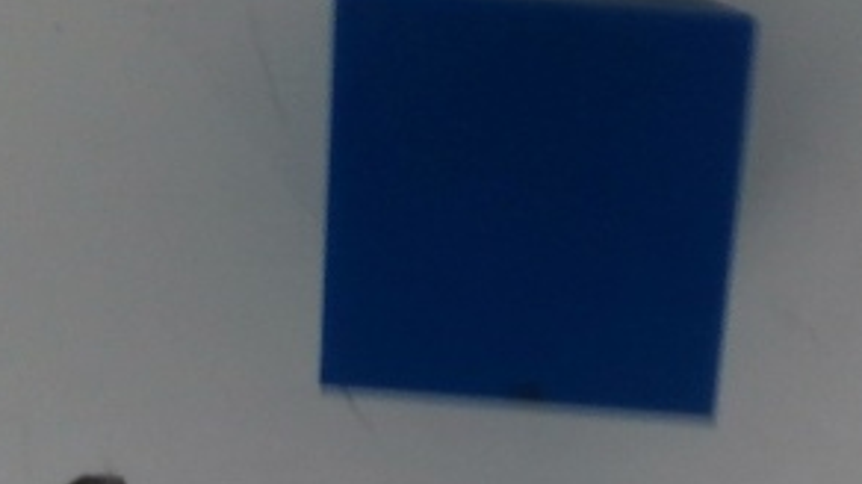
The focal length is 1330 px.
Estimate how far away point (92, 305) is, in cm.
21.4
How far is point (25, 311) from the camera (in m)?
0.215
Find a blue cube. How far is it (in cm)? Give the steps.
Pixel: (535, 104)
Edges: (333, 176), (733, 210)
Size in pixels = sqrt((733 - 333)^2 + (210 - 176)^2) = 401 px
Real size: about 4.8 cm
Depth = focal length * real size / size in pixels = 1330 * 4.8 / 401 = 15.9 cm
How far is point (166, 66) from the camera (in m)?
0.207
